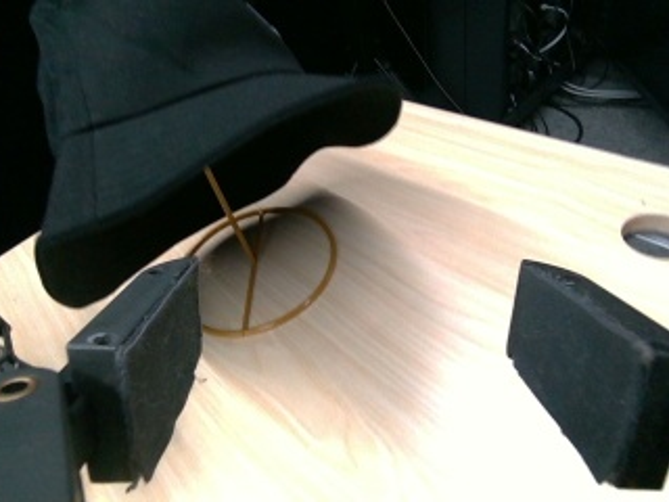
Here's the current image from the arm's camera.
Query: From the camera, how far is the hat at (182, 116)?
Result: Roughly 21.6 centimeters.
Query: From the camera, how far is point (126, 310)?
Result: Roughly 7.2 centimeters.
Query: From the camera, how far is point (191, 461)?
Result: Roughly 31.3 centimeters.
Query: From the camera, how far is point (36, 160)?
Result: Roughly 103.4 centimeters.
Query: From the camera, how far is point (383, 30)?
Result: Roughly 150.1 centimeters.
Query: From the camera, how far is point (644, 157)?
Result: Roughly 134.2 centimeters.
